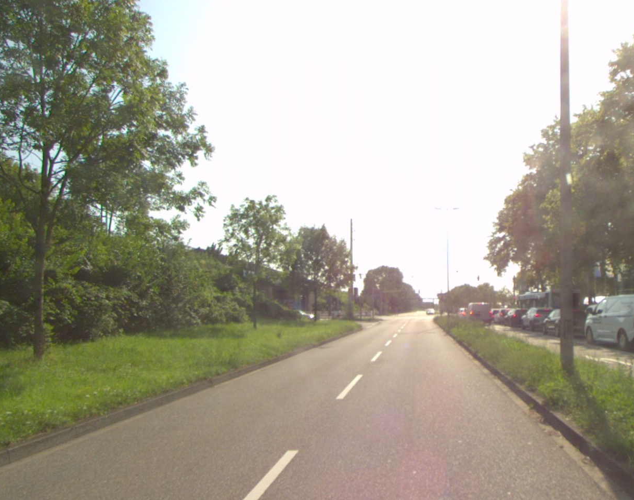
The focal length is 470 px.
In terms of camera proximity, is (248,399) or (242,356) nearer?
(248,399)

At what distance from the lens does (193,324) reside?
83.0 ft

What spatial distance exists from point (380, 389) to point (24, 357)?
942 cm

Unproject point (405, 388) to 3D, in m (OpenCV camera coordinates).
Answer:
(1.89, 2.88, 9.44)

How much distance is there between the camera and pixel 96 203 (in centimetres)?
1274

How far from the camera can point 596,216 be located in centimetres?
2325

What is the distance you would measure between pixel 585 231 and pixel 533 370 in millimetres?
18975

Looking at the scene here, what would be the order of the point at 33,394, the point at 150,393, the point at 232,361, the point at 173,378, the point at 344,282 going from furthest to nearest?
the point at 344,282 > the point at 232,361 > the point at 173,378 > the point at 33,394 > the point at 150,393

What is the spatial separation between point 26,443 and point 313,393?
15.2 feet

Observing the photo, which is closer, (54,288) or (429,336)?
(54,288)

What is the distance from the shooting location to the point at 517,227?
42.5 metres

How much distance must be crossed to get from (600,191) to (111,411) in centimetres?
2431

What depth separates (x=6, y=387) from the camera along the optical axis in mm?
10091

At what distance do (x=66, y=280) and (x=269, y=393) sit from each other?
989cm

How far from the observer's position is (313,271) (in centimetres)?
4509

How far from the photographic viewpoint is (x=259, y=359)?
14.3 metres

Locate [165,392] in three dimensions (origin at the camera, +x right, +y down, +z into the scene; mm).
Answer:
(-2714, 2708, 9394)

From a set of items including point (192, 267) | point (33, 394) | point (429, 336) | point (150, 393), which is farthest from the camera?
point (192, 267)

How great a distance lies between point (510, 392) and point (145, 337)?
48.9 ft

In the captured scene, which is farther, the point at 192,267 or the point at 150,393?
the point at 192,267

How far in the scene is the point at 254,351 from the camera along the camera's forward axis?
50.3 ft

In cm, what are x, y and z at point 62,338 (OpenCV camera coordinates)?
(-736, 281, 1600)

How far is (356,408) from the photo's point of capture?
7757 mm
